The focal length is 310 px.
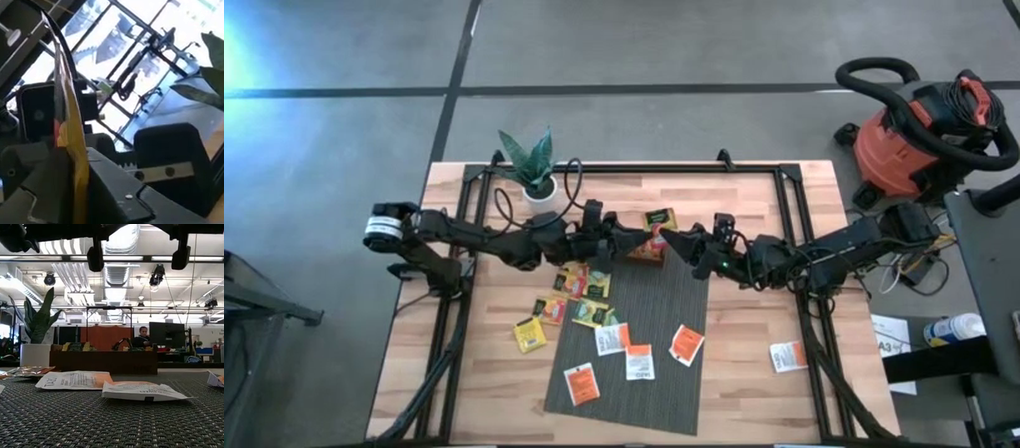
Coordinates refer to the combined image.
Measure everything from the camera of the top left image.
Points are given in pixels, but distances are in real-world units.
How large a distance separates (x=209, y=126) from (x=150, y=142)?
282.1 centimetres

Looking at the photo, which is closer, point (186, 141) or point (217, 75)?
point (186, 141)

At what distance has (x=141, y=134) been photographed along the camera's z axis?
0.711ft

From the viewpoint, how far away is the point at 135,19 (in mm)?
4302

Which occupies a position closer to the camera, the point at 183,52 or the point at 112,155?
the point at 112,155

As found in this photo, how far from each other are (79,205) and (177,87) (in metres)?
0.469

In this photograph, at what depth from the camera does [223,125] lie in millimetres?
825

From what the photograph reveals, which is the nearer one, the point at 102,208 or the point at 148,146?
the point at 102,208

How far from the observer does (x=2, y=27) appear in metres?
3.969

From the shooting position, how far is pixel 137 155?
21.6 centimetres

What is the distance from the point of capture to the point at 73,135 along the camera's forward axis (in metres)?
0.091

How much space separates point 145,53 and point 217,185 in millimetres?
3748

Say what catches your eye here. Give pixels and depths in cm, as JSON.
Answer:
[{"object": "sachet", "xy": [69, 151], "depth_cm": 9.3}]

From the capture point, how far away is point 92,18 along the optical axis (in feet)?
14.065

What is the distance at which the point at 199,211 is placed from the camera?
0.693 ft

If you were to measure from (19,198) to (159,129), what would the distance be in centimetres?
16.1

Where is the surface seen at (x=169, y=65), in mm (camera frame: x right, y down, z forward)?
(719, -601, 4248)

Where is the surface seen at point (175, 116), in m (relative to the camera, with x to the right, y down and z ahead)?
(0.696, 0.048, 3.748)
